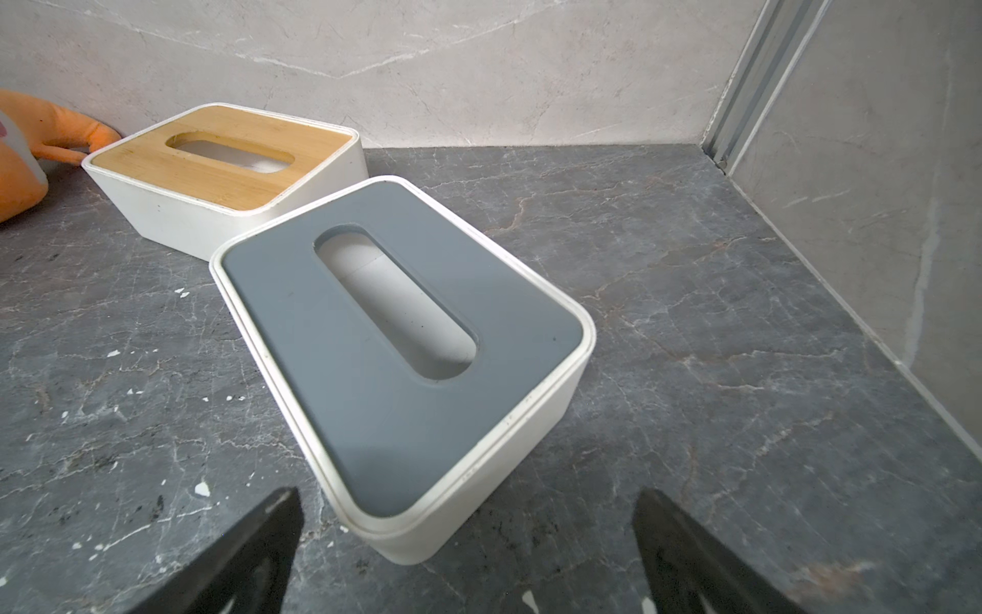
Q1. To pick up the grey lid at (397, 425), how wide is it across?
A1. About 4.5 in.

